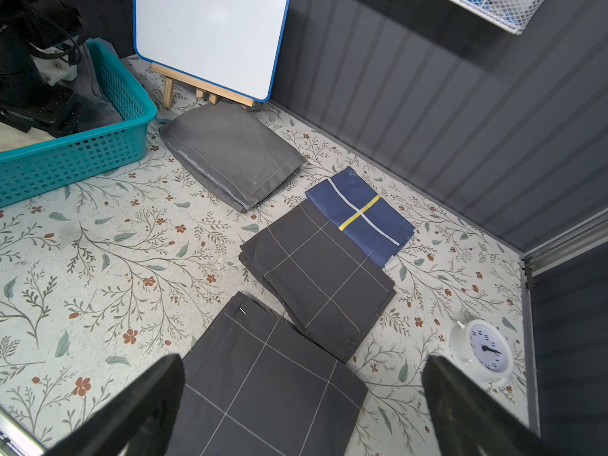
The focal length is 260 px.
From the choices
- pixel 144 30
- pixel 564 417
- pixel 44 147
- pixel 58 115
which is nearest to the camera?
pixel 44 147

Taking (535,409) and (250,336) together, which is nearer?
(250,336)

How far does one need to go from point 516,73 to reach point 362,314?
501mm

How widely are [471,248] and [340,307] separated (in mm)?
387

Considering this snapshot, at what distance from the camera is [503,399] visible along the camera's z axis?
1.389 feet

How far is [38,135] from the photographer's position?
1.220 ft

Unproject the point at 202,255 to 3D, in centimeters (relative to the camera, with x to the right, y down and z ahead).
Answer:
(-17.0, 4.3, 43.0)

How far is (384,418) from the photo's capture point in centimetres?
36.8

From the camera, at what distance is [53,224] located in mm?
397

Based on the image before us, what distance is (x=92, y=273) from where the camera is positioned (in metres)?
0.375

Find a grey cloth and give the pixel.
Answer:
[96,98]

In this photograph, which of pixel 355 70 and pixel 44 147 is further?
pixel 355 70

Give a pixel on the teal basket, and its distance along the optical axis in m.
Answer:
(52,165), 0.384 m

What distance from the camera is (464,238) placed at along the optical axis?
24.03 inches

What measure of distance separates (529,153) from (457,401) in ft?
2.142

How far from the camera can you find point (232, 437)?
0.306m

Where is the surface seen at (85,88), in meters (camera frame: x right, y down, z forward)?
(-0.403, -0.241, 0.471)

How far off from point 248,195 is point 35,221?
32.2 centimetres

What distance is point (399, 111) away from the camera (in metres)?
0.605
